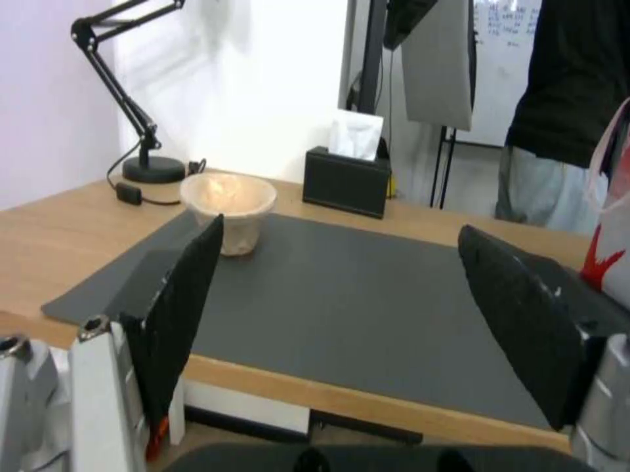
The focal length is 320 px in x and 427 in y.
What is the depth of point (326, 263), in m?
0.527
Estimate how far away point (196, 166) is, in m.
0.872
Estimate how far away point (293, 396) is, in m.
0.326
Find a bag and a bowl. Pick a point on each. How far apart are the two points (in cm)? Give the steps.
Bag: at (607, 264), depth: about 52.9 cm
Bowl: at (210, 194), depth: about 57.7 cm
Offset across the image: about 68.5 cm
Depth offset = 57.7 - 52.9 = 4.8 cm
Total distance = sqrt(offset across the image^2 + depth offset^2) = sqrt(68.5^2 + 4.8^2) = 68.7 cm
